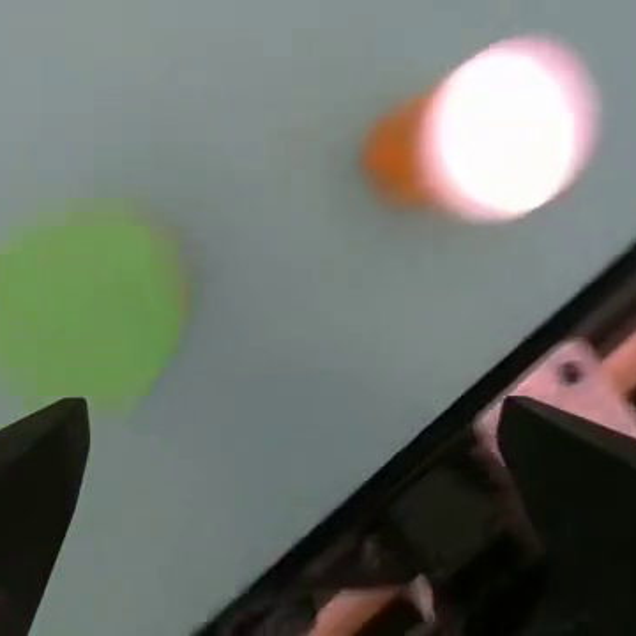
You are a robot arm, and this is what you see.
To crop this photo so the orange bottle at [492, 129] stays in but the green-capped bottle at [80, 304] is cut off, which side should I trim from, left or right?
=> left
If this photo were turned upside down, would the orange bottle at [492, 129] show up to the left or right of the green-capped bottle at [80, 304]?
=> left
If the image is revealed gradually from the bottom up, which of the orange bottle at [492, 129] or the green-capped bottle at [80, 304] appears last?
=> the orange bottle
